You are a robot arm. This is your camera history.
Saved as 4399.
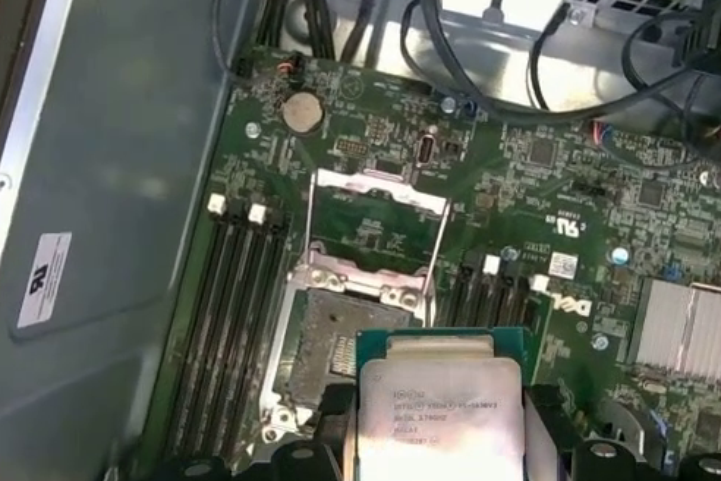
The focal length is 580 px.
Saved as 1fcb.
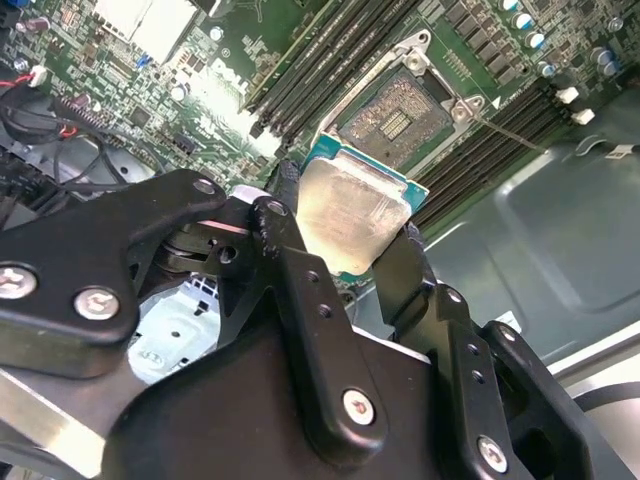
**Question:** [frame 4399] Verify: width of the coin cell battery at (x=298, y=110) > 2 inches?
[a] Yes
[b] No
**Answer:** b

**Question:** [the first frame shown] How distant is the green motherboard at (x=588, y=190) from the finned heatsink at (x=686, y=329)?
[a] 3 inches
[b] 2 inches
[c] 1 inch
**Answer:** a

